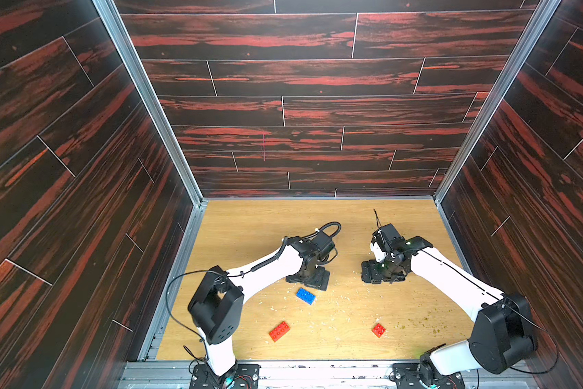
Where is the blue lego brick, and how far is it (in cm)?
(302, 294), 90.3 cm
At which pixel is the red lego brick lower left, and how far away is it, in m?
(281, 330), 0.829 m
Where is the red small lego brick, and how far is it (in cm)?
(379, 330), 82.5 cm
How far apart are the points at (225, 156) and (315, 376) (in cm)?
88.6
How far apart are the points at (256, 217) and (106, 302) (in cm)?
62.3
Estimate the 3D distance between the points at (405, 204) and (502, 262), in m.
0.463
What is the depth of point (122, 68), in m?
0.776
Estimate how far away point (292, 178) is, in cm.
115.8
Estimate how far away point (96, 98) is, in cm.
66.9
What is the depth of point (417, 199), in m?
1.231
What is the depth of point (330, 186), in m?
1.191
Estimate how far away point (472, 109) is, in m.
0.917
